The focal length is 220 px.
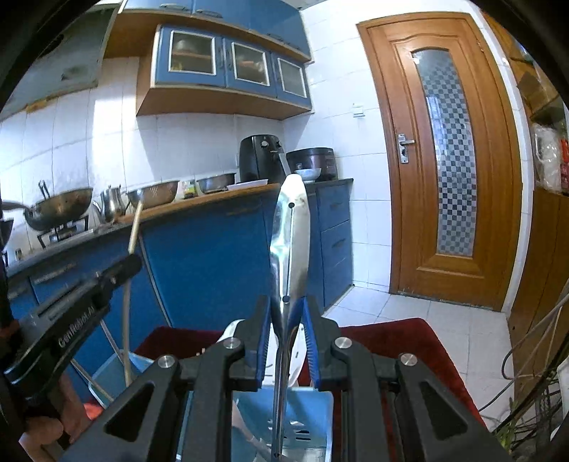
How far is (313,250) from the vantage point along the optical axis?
3.726 feet

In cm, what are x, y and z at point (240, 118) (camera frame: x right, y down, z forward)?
(-30.0, -86.3, 125.9)

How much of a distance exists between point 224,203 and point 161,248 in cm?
26.2

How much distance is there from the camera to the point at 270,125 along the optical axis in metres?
1.457

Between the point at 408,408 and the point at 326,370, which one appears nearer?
the point at 408,408

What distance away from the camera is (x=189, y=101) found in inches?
33.12

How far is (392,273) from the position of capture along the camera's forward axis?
1348 millimetres

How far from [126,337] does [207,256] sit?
562 mm

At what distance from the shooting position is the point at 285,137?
5.153ft

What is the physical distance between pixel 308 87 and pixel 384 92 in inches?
22.16

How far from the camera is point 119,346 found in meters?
0.453

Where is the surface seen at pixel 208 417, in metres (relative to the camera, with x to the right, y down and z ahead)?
(-0.021, 0.047, 0.044)

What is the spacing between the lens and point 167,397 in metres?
0.051

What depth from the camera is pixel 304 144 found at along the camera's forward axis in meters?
1.490

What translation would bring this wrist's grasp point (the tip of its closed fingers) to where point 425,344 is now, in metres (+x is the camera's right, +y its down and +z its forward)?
(0.225, 0.121, 0.144)

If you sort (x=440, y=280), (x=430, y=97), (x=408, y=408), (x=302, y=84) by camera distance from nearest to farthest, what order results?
(x=408, y=408), (x=430, y=97), (x=440, y=280), (x=302, y=84)

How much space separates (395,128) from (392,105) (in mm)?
155

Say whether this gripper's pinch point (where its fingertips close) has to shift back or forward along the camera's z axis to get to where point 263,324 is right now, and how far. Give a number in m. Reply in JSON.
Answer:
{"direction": "back", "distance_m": 0.034}

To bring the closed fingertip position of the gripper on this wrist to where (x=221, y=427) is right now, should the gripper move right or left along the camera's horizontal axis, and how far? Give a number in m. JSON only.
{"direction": "left", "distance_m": 0.018}

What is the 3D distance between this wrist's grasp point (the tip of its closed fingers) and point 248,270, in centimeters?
70.5

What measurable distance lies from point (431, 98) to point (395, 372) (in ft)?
4.665

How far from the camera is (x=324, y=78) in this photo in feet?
3.883

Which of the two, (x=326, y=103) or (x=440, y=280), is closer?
(x=440, y=280)

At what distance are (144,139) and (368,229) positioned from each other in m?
1.450

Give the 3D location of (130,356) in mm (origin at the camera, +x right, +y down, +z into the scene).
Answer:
(-148, 105, 150)

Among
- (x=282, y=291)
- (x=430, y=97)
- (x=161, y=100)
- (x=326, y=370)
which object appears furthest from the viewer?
(x=430, y=97)

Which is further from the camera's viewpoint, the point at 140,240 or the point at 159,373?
the point at 140,240
